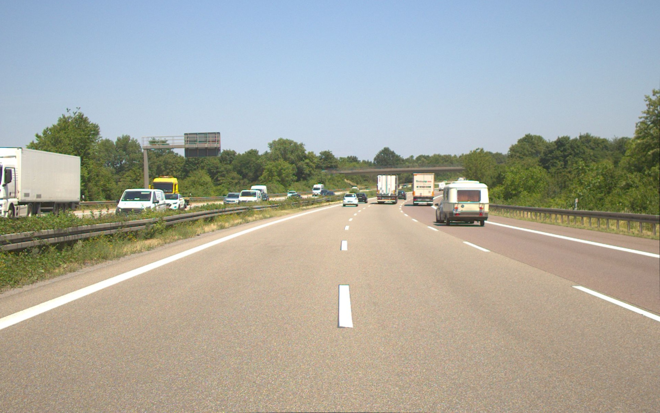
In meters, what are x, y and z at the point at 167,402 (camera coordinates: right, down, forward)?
(-1.17, 1.44, 8.56)

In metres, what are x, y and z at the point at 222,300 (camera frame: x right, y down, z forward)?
(-1.47, 1.37, 16.47)

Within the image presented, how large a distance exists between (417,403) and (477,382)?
1141mm

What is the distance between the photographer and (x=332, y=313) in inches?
588

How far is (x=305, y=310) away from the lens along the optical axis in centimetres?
1513

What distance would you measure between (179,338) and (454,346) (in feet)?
9.48

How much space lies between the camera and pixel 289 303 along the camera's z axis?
16054 mm

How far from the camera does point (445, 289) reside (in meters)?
18.6

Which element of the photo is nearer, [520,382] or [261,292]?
[520,382]

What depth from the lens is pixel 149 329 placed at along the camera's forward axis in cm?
1306

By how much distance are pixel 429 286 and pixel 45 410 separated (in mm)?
11708

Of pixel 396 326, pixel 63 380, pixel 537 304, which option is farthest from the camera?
pixel 537 304

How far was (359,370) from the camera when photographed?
10125mm

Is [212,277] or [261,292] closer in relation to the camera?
[261,292]

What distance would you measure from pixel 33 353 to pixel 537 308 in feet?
23.7

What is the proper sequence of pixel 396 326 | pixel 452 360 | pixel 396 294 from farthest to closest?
pixel 396 294, pixel 396 326, pixel 452 360

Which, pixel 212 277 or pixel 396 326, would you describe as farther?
pixel 212 277

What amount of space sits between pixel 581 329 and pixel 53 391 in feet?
22.1

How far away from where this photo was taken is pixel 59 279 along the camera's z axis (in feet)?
67.9

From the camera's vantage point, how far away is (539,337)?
41.5ft

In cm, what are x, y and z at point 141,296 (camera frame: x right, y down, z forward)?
(-272, 136, 1719)

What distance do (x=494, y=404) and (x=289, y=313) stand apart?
646cm

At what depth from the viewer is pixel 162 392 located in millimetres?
8908
